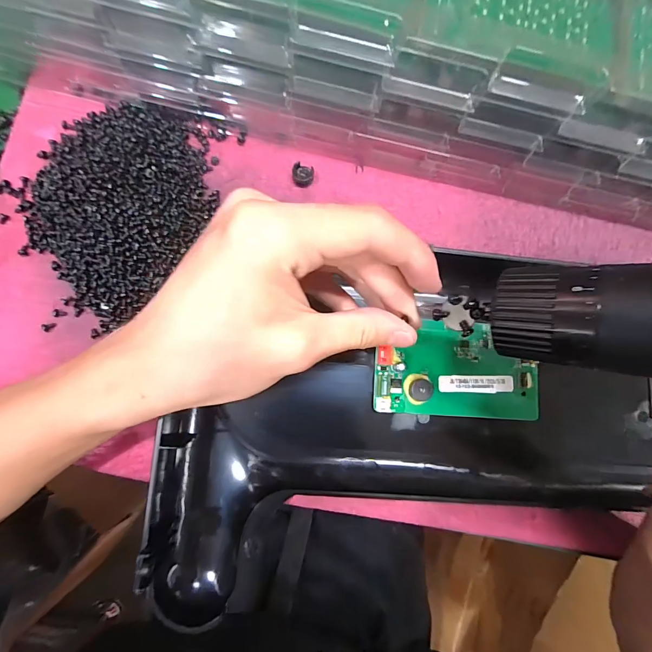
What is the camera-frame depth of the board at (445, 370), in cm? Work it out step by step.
Opposite edges: (374, 364), (538, 374)
Real size across the line of sight: about 10.5 cm
Size in the image = sqrt((538 - 374)^2 + (374 - 364)^2) = 164 px
Focal length: about 360 px
Distance = focal length * real size / size in the image = 360 * 10.5 / 164 = 23.0 cm
